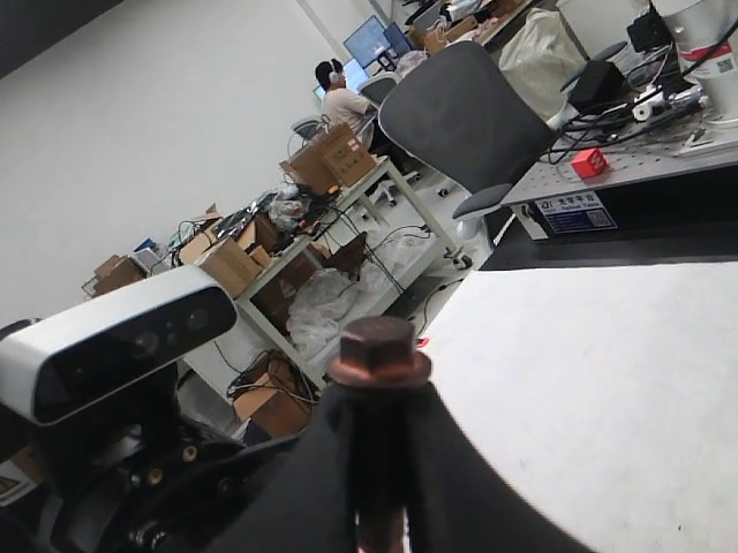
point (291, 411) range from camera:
2.739 meters.
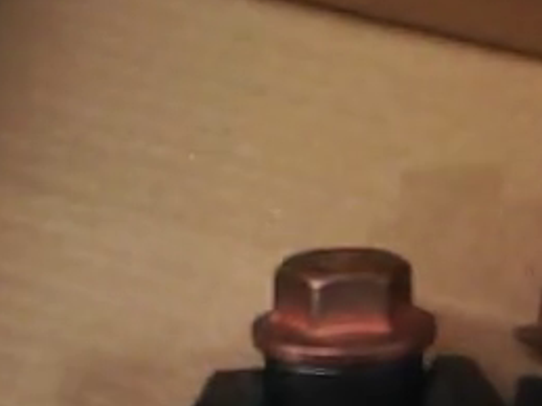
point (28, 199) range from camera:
0.164 meters.
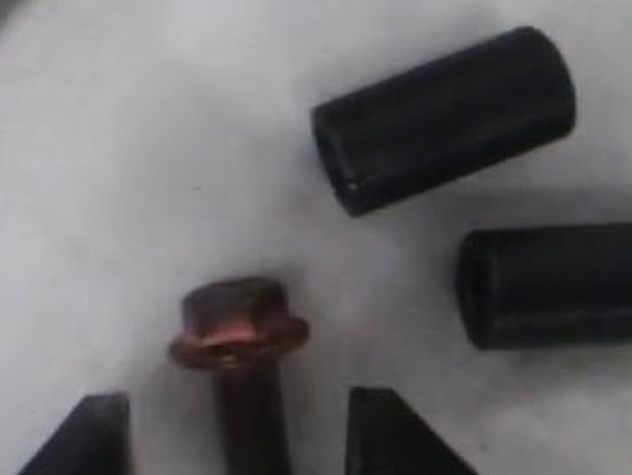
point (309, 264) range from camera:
0.131 meters.
